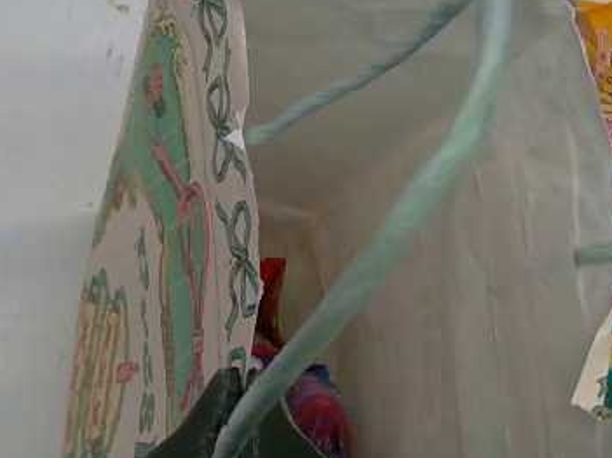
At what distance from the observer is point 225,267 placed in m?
0.149

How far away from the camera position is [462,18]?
0.215 m

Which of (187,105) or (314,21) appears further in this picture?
(314,21)

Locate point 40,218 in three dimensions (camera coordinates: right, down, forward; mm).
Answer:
(-154, -6, 390)

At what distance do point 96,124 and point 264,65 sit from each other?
21.1cm

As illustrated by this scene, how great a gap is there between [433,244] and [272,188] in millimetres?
98

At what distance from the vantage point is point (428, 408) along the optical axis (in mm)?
288

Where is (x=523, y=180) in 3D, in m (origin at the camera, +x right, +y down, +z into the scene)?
(0.075, -0.017, 0.238)

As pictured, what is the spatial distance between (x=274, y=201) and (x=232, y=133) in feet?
0.687

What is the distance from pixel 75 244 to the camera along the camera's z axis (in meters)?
0.392

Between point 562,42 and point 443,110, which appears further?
point 443,110

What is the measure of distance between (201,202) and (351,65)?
92mm

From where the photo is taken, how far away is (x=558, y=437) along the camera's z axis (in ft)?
0.732

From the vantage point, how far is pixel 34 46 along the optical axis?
1.370 feet

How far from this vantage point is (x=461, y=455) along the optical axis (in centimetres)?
26.5

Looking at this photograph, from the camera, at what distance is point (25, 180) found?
394mm

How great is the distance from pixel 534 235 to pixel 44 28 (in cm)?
33.1

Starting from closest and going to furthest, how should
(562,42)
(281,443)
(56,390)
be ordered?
1. (281,443)
2. (562,42)
3. (56,390)

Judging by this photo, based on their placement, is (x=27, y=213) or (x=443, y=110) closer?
(x=443, y=110)

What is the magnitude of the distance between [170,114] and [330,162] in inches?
5.10

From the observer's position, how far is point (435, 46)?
0.745 ft

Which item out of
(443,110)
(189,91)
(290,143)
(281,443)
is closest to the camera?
(281,443)

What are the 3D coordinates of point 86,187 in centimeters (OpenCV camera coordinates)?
(-13.1, -2.5, 40.2)
